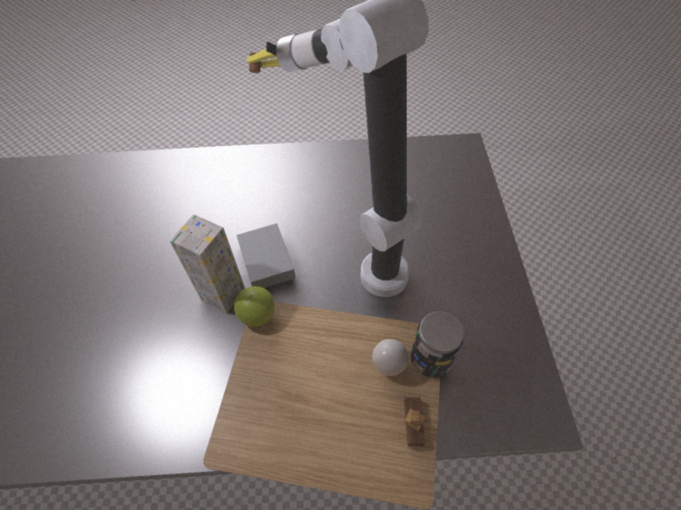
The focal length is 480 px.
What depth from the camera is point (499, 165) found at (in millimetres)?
2123

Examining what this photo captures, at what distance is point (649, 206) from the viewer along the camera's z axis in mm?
1978

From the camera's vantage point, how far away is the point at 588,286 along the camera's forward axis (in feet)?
5.807

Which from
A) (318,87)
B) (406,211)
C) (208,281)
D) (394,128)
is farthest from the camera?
(318,87)

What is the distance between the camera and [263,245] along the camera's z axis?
1.030 metres

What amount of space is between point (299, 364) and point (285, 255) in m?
0.234

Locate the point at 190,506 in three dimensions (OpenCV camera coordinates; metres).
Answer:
(-0.434, 0.727, 1.381)

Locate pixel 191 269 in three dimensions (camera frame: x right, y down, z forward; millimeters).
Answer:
(-275, 27, 881)

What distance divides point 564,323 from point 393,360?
42.95 inches

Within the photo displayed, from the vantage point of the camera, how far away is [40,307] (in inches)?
39.16

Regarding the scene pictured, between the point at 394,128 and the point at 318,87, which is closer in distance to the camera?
the point at 394,128

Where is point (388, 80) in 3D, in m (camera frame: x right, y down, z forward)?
(0.063, -0.229, 0.625)

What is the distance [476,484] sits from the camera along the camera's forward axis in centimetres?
140.2

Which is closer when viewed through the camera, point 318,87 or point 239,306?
point 239,306

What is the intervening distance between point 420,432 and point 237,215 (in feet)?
2.062

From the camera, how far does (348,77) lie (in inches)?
98.05

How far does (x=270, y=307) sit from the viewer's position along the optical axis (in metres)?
0.924

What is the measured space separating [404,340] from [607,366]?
3.382ft

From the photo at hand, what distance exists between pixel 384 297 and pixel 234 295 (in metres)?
0.308

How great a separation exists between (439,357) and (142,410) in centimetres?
54.4

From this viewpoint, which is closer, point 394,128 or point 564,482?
point 394,128

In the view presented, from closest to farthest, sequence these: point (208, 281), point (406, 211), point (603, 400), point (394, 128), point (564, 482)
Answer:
1. point (394, 128)
2. point (406, 211)
3. point (208, 281)
4. point (564, 482)
5. point (603, 400)

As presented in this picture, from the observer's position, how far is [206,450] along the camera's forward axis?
829 mm
